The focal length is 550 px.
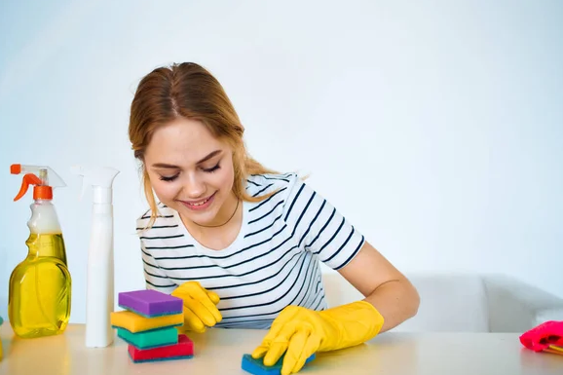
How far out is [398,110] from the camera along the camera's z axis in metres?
1.98

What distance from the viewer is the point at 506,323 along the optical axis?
1545mm

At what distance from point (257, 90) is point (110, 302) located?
136 cm

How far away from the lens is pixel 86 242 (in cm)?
211

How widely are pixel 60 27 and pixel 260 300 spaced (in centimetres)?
152

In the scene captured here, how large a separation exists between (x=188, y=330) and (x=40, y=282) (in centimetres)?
25

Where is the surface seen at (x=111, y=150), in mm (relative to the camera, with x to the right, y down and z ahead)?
(-653, -142, 2094)

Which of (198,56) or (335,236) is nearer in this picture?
(335,236)

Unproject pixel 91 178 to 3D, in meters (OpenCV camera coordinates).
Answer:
(-0.28, -0.01, 0.81)

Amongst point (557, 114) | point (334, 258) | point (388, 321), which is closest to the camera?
point (388, 321)

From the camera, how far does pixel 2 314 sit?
206cm

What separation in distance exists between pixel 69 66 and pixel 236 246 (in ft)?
4.41

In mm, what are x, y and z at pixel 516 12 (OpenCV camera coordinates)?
(823, -614, 1915)

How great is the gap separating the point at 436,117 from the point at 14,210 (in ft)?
5.36

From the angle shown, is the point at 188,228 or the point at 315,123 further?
the point at 315,123

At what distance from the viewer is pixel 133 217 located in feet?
6.92

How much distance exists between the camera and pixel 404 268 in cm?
193

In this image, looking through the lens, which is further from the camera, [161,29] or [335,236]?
[161,29]

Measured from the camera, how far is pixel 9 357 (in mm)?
759

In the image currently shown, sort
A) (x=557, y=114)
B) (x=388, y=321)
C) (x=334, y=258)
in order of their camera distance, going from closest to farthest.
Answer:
(x=388, y=321) < (x=334, y=258) < (x=557, y=114)

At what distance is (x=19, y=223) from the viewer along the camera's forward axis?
2.11 m

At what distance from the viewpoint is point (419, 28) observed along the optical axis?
1969mm

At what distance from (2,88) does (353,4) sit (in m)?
1.37
